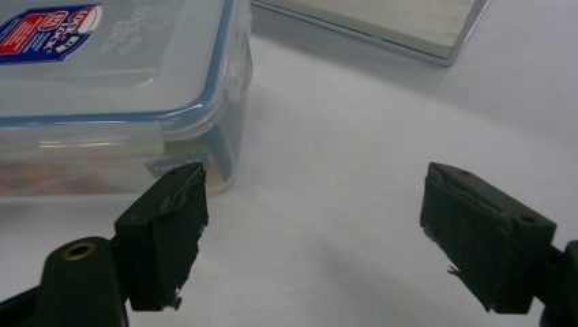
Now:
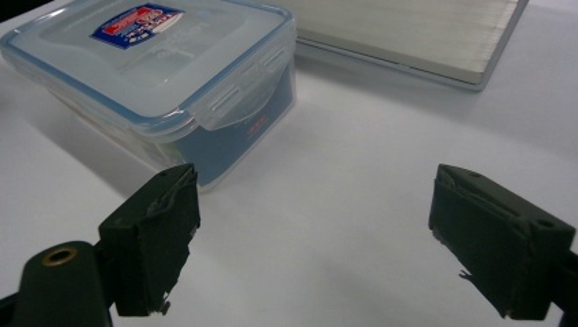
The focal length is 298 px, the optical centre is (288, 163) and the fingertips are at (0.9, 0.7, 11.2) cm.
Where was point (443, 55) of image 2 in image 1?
[415, 27]
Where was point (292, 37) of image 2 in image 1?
[249, 1]
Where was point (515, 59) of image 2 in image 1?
[487, 35]
